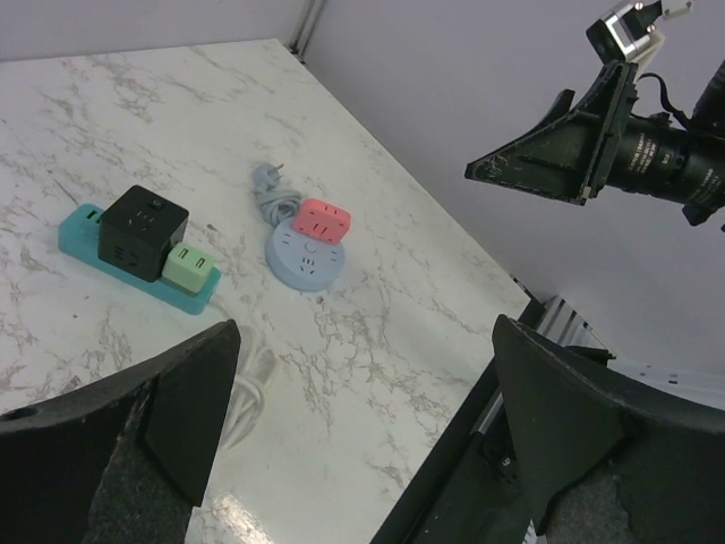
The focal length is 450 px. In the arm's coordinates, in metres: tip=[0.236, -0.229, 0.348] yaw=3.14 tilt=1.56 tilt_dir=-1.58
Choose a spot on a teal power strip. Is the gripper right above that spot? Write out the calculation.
Teal power strip: at (79, 229)
Where the gripper would land: (197, 515)
Offset right in the picture: about -0.176 m
Offset up in the picture: about 0.234 m
Picture right, in the arm's axes = (cos(yaw), sin(yaw)) = (cos(3.14), sin(3.14)) = (-1.000, 0.002)
Picture up, in the arm's axes = (-sin(yaw), cos(yaw)) = (-0.002, -1.000)
Move = offset right * picture right + offset up * picture up = -0.176 * (-1.000, 0.002) + 0.234 * (-0.002, -1.000) = (0.176, -0.234) m
Goal = tip + move = (0.236, -0.229) + (0.176, -0.234) = (0.412, -0.463) m
Distance to move = sqrt(0.176^2 + (-0.234)^2) = 0.293 m
Lined up (within 0.02 m)? 0.293 >= 0.02, so no
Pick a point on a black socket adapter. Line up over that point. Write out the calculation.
Black socket adapter: at (142, 226)
Where the gripper would land: (197, 515)
Offset right in the picture: about -0.116 m
Offset up in the picture: about 0.212 m
Picture right, in the arm's axes = (cos(yaw), sin(yaw)) = (cos(3.14), sin(3.14)) = (-1.000, 0.002)
Picture up, in the arm's axes = (-sin(yaw), cos(yaw)) = (-0.002, -1.000)
Move = offset right * picture right + offset up * picture up = -0.116 * (-1.000, 0.002) + 0.212 * (-0.002, -1.000) = (0.116, -0.212) m
Goal = tip + move = (0.236, -0.229) + (0.116, -0.212) = (0.352, -0.441) m
Distance to move = sqrt(0.116^2 + (-0.212)^2) = 0.242 m
Already lined up (within 0.02 m)? 0.242 >= 0.02, so no
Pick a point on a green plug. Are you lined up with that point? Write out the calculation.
Green plug: at (187, 269)
Where the gripper would land: (197, 515)
Offset right in the picture: about -0.067 m
Offset up in the picture: about 0.193 m
Picture right, in the arm's axes = (cos(yaw), sin(yaw)) = (cos(3.14), sin(3.14)) = (-1.000, 0.002)
Picture up, in the arm's axes = (-sin(yaw), cos(yaw)) = (-0.002, -1.000)
Move = offset right * picture right + offset up * picture up = -0.067 * (-1.000, 0.002) + 0.193 * (-0.002, -1.000) = (0.067, -0.193) m
Goal = tip + move = (0.236, -0.229) + (0.067, -0.193) = (0.303, -0.422) m
Distance to move = sqrt(0.067^2 + (-0.193)^2) = 0.204 m
Lined up (within 0.02 m)? 0.204 >= 0.02, so no
